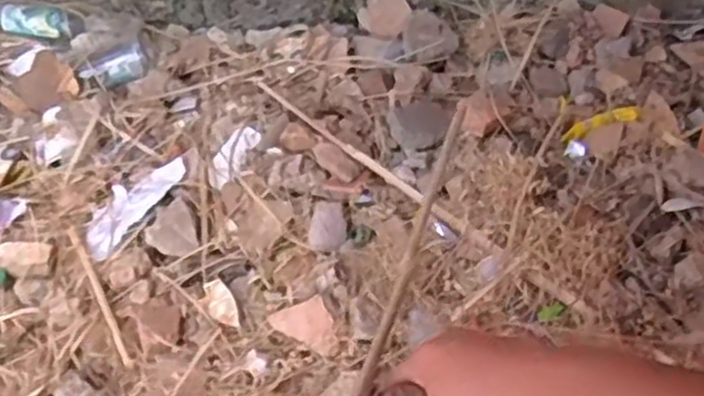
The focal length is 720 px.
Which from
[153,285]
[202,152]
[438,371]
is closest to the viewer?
[438,371]

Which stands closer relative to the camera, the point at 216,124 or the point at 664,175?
the point at 664,175

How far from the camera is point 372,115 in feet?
3.86

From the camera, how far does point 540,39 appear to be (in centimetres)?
118.3

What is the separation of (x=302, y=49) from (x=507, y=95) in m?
0.36

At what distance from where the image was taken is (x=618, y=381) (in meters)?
0.40

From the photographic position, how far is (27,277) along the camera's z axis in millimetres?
1102

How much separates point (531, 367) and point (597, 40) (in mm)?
876

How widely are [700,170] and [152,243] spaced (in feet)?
2.53

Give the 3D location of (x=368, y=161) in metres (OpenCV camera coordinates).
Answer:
(0.029, -0.053, 1.081)

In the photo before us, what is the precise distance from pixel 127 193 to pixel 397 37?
50.6cm

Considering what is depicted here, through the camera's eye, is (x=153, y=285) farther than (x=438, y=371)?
Yes

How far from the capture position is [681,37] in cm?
117.6

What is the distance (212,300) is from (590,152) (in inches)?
22.71

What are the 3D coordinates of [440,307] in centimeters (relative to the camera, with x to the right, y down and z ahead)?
(11.6, 14.2, 92.9)

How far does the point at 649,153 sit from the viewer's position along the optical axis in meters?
0.99

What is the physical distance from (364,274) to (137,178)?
425 mm

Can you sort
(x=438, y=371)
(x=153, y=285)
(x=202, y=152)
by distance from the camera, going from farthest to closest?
(x=202, y=152) → (x=153, y=285) → (x=438, y=371)

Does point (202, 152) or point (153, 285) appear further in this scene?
point (202, 152)

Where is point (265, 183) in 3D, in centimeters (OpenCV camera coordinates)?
(-12.0, -2.0, 110.1)

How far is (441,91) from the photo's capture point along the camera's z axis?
118.4 cm

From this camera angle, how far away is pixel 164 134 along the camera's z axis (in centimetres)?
124.5

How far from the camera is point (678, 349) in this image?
2.667 ft
